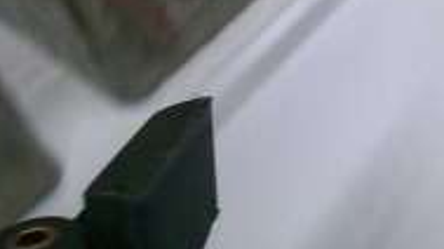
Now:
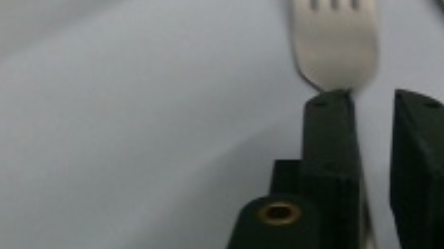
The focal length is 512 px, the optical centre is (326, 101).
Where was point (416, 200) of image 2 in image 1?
on the gripper
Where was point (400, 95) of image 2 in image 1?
on the gripper
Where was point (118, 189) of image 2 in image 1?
out of view
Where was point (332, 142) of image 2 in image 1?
on the gripper
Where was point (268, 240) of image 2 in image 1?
on the gripper
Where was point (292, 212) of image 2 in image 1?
on the gripper
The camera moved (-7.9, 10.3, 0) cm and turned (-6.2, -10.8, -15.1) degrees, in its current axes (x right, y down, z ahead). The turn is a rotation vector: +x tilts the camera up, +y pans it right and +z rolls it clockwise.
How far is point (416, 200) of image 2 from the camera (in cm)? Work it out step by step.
In image 1: it moves with the camera, so can't triangulate
Depth ≈ 8.3 cm
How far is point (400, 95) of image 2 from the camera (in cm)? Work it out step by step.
In image 1: it moves with the camera, so can't triangulate
Depth ≈ 10.0 cm
